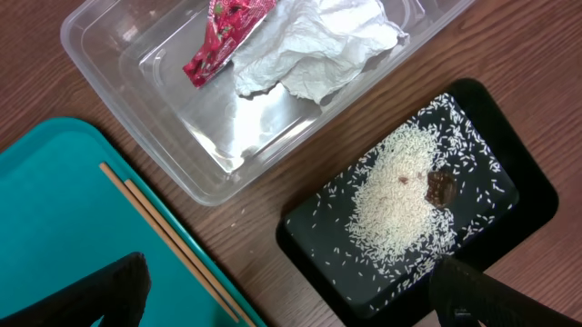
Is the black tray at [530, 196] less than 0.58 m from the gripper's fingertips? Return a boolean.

True

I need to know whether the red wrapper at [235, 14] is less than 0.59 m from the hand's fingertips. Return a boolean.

True

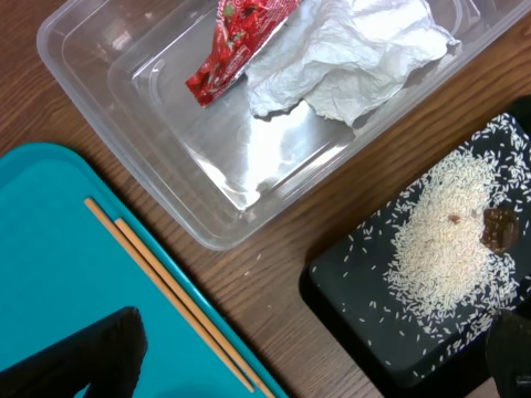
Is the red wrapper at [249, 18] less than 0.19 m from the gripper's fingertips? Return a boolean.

False

